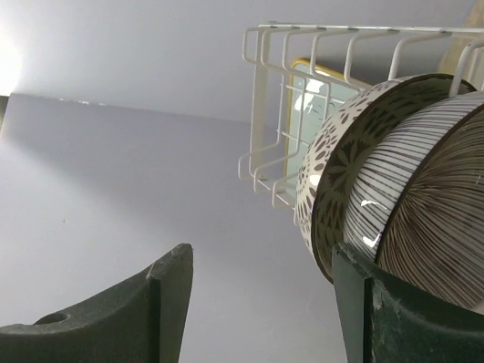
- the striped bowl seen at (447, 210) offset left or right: Right 95mm
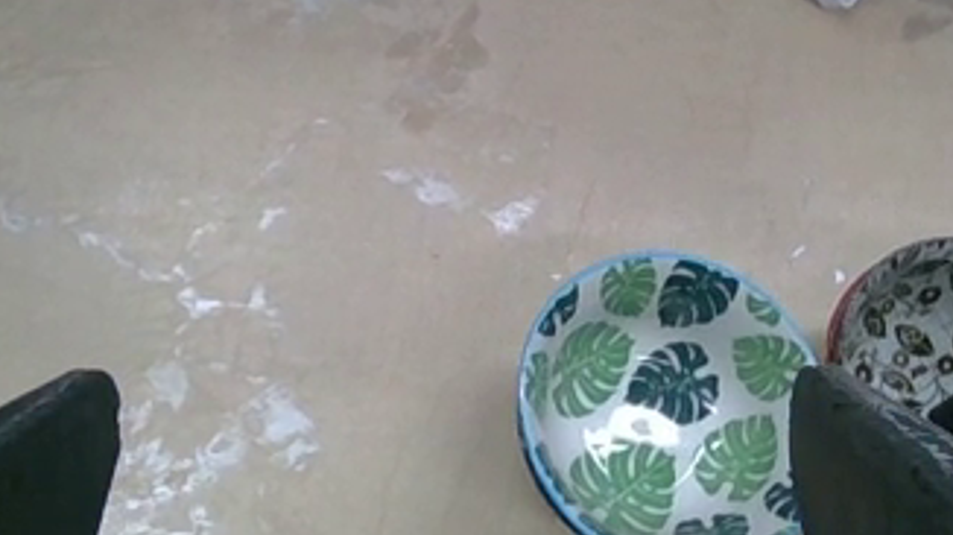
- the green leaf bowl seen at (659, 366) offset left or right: Right 69mm
